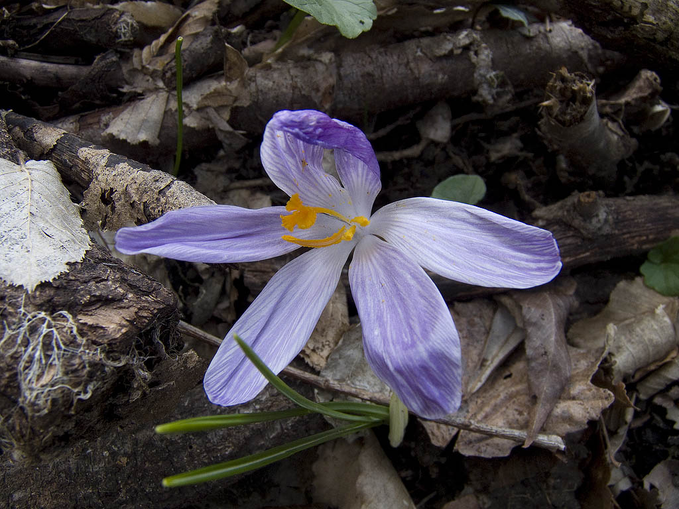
Hey, how wide's the wood piece @ (x=367, y=83)?
Answer:
About 15 mm, judging by the image.
Next: overall length of the twig @ (x=380, y=399).
Answer:
It measures roughly 83 mm.
the narrow grass-like leaf @ (x=265, y=417) or the wood piece @ (x=367, y=83) nearer to camera
Answer:
That's the narrow grass-like leaf.
What's the 3D distance the twig @ (x=380, y=399) to the wood piece @ (x=367, y=83)?
Answer:
About 77 mm.
In the real world, how long is the crocus flower?
Answer:
About 73 mm, I think.
